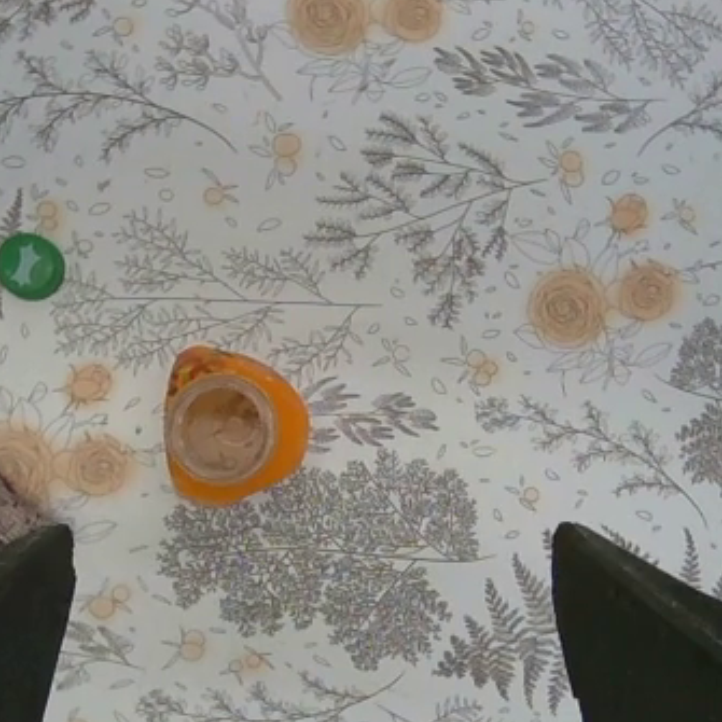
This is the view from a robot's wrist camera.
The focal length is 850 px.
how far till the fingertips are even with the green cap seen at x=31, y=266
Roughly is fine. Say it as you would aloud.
Twenty-three centimetres.

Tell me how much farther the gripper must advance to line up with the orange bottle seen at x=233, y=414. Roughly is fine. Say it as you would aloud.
Twelve centimetres.

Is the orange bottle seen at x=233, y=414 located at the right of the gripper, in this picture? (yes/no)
No.

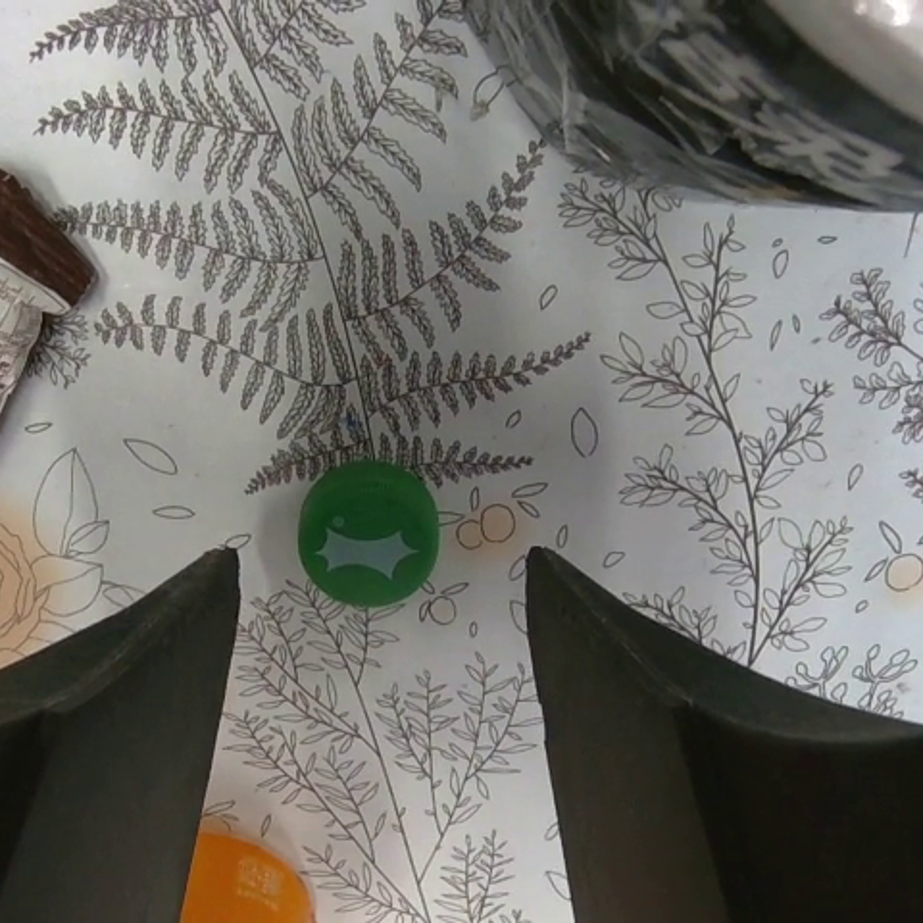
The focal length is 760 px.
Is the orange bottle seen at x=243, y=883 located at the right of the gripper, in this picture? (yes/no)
No.

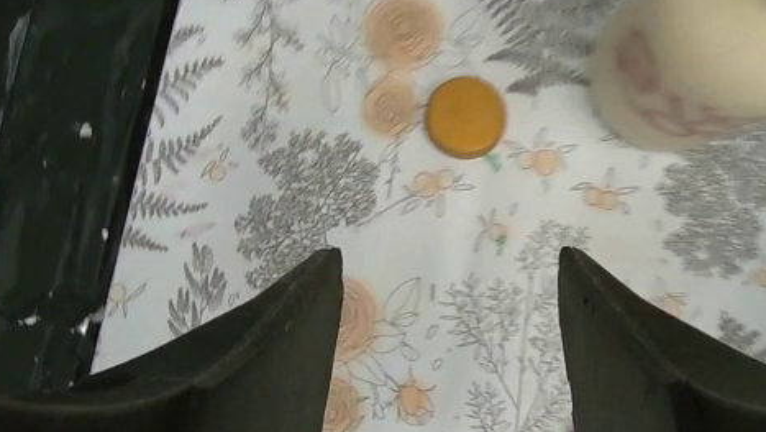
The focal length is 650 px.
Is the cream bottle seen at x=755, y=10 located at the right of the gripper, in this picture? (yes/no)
Yes.

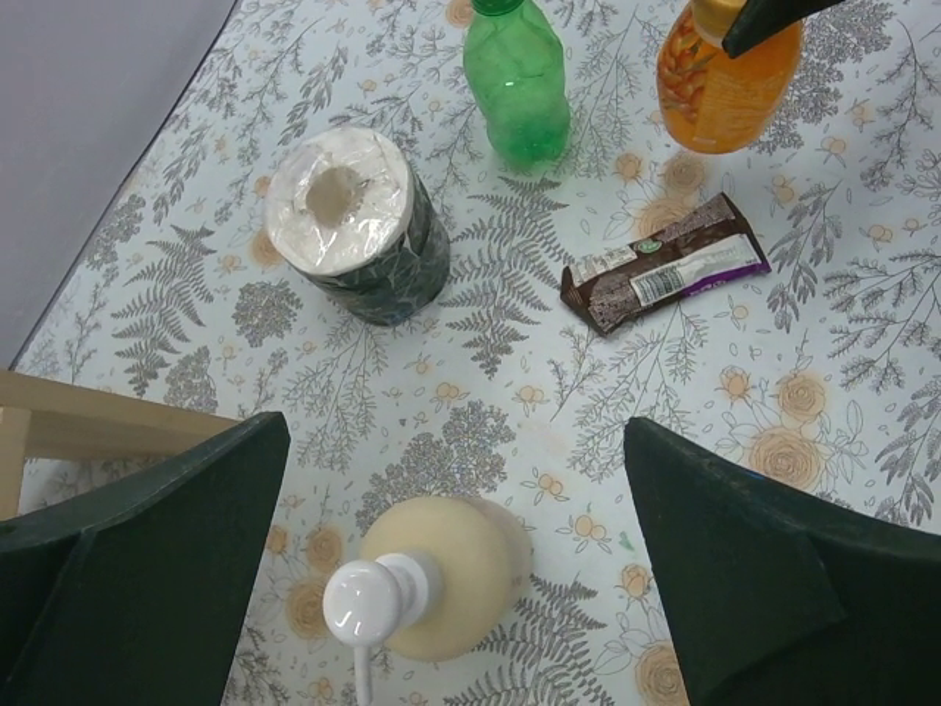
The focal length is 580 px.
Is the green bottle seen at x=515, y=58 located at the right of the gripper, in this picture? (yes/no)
Yes.

